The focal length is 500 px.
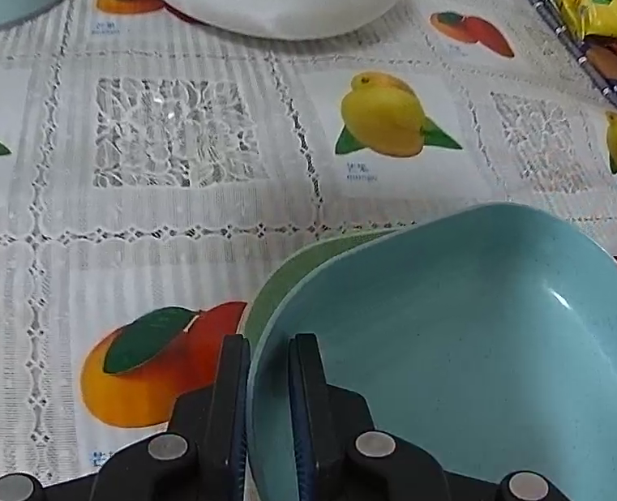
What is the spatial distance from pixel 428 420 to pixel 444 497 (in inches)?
3.17

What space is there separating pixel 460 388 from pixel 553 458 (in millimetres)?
44

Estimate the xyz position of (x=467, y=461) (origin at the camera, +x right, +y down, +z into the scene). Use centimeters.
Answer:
(5.1, 6.7, 14.4)

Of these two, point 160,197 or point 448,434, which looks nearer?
point 448,434

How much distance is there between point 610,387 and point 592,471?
0.100ft

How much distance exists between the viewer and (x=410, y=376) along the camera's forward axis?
14.6 cm

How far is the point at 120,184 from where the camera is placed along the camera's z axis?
0.682 ft

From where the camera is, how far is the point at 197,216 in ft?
0.69

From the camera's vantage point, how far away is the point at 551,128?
32.4 cm

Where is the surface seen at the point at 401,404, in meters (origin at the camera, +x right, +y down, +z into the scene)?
(0.028, 0.046, 0.143)

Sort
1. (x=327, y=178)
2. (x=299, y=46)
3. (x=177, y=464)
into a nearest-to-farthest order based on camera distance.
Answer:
(x=177, y=464)
(x=327, y=178)
(x=299, y=46)

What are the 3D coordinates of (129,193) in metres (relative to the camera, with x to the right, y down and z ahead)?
(-0.078, -0.025, 0.207)

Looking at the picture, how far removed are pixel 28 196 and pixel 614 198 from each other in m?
0.37

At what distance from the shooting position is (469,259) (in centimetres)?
15.6

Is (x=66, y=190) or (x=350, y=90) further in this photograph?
(x=350, y=90)

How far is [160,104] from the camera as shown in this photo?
237mm

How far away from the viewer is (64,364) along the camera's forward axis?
0.17 m

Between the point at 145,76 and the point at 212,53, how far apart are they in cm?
4.5

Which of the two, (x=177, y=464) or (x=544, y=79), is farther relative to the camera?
(x=544, y=79)

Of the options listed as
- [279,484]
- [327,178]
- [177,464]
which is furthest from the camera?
[327,178]

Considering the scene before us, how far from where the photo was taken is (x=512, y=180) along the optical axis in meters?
0.28

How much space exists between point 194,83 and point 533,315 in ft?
0.65

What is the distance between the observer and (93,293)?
0.18 m
